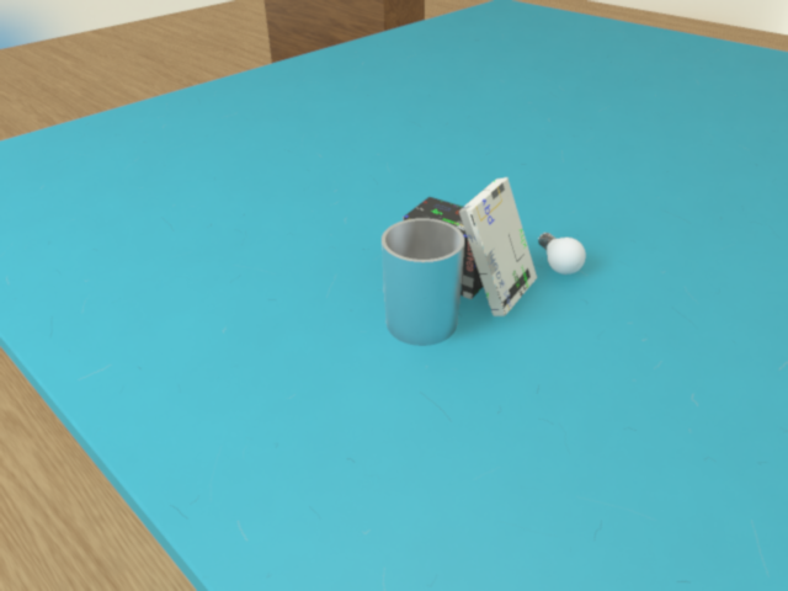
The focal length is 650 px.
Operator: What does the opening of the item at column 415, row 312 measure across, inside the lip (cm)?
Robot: approximately 5.5 cm
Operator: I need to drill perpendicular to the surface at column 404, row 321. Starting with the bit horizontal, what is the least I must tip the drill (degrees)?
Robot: approximately 2 deg
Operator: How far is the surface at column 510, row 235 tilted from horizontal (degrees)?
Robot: approximately 67 deg
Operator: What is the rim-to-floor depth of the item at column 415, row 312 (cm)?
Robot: approximately 7.0 cm
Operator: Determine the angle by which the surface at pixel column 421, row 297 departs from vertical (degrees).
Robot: approximately 1 deg
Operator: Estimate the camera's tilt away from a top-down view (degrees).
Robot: approximately 53 deg
